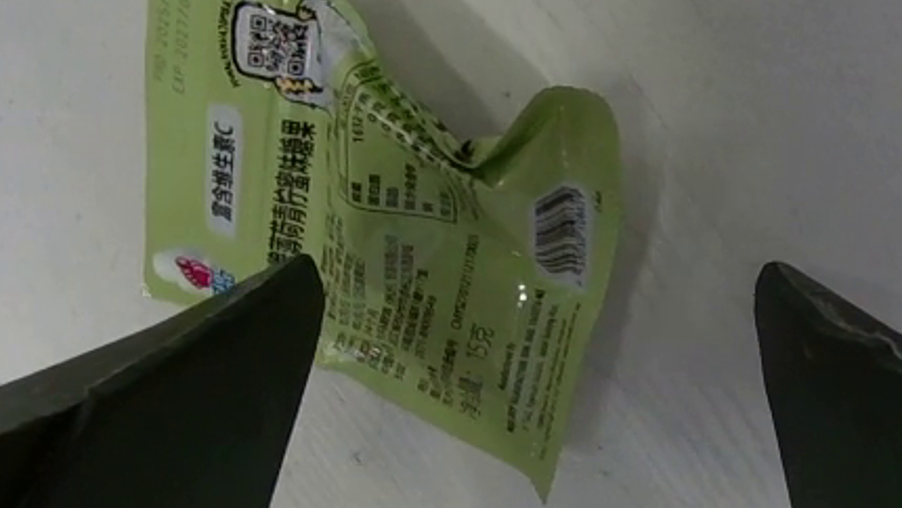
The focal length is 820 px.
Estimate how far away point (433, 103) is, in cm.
16.1
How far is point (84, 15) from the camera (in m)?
0.18
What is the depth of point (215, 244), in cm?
17.7
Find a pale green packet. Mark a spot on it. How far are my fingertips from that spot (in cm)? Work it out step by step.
Where the fingertips would meet: pixel (536, 280), depth ≈ 14.9 cm
Pale green packet: pixel (466, 255), depth ≈ 15.5 cm
Forward = object depth - fingertip depth = 15.5 - 14.9 = 0.6 cm
Right of the fingertips ≈ -1.3 cm
Down from the fingertips ≈ -0.4 cm
Straight-line distance = √(forward² + right² + down²) = √(0.6² + (-1.3)² + (-0.4)²) = 1.5 cm
